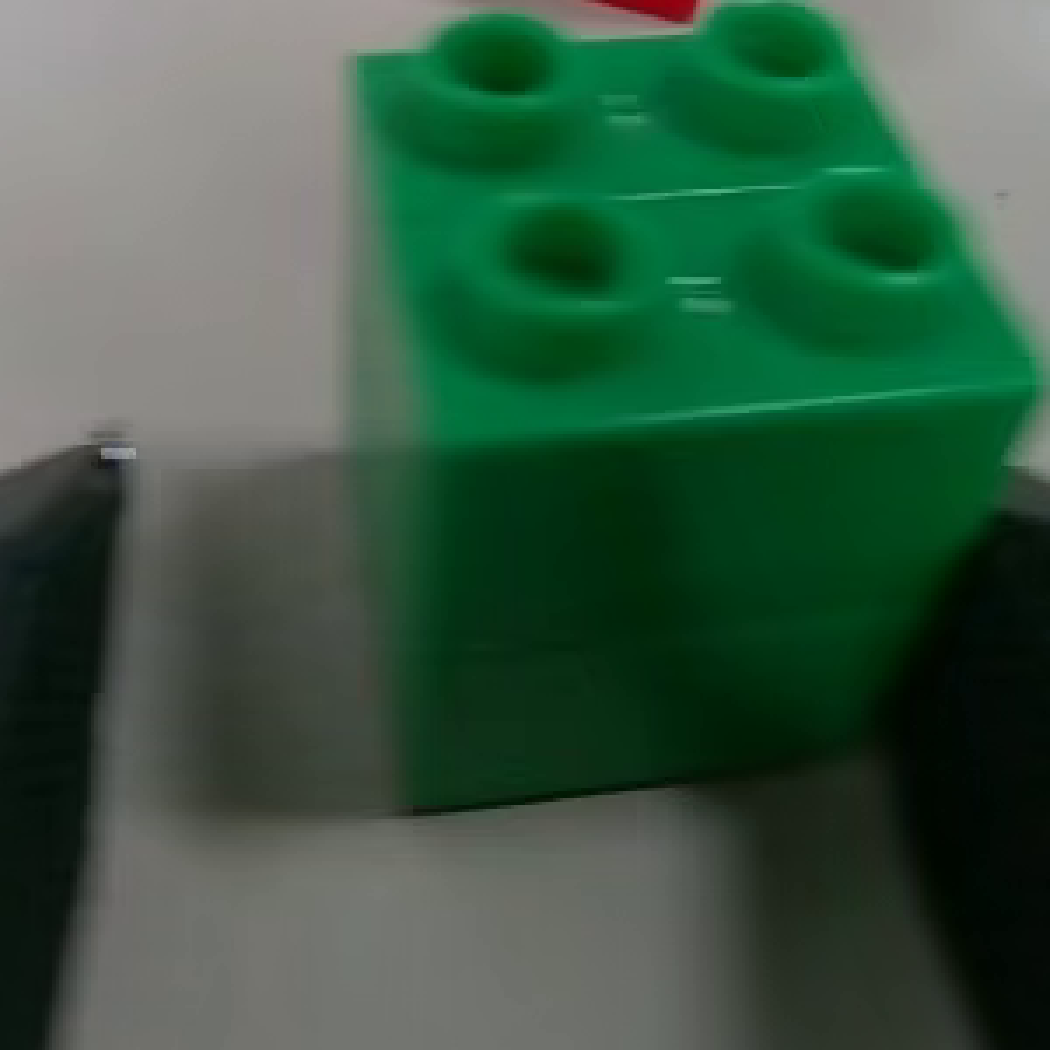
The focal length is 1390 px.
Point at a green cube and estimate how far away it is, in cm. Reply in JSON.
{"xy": [694, 379], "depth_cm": 7.2}
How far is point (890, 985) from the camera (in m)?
0.08
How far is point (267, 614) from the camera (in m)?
0.10
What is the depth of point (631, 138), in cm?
8.8
